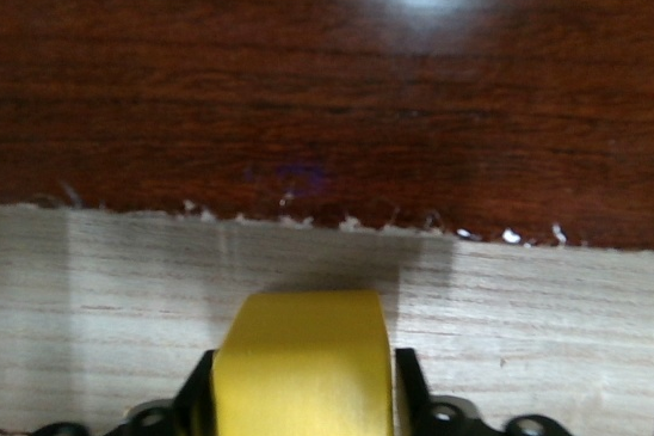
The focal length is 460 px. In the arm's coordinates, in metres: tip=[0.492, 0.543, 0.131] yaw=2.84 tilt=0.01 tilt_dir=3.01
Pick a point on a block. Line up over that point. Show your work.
Block: at (302, 391)
Spot straight below the gripper: (310, 369)
Offset right in the picture ~ 0.000 m
Offset up in the picture ~ 0.013 m (as if seen from straight overhead; perspective puts the point's pixel below the landing spot)
Picture right, in the arm's axes = (cos(yaw), sin(yaw)) = (cos(2.84), sin(2.84)) = (-0.955, 0.297)
Picture up, in the arm's axes = (-sin(yaw), cos(yaw)) = (-0.297, -0.955)
Move = offset right * picture right + offset up * picture up = 0.000 * (-0.955, 0.297) + 0.013 * (-0.297, -0.955) = (-0.004, -0.012) m
Goal = tip + move = (0.492, 0.543) + (-0.004, -0.012) = (0.488, 0.531) m
Distance to move = sqrt((-0.004)**2 + (-0.012)**2) = 0.013 m
Lined up before the move (within 0.02 m)? 0.013 < 0.02, so yes
